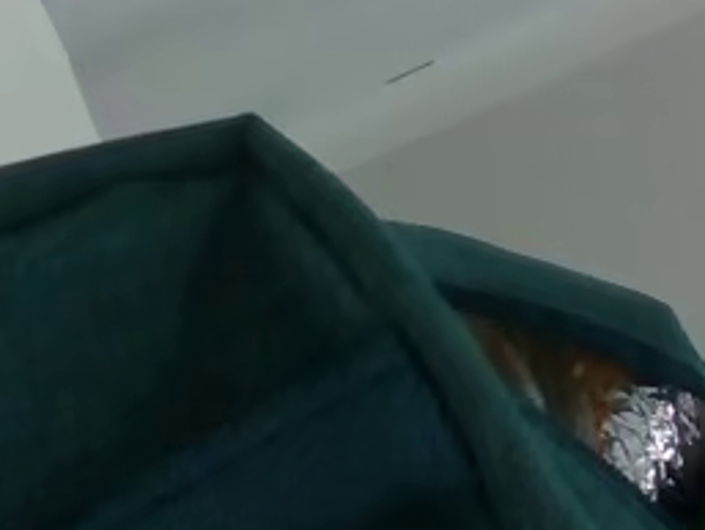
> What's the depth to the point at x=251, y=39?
103.3 cm
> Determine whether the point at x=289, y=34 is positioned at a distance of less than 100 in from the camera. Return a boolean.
True
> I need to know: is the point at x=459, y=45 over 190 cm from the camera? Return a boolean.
False
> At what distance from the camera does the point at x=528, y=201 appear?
146.4 cm
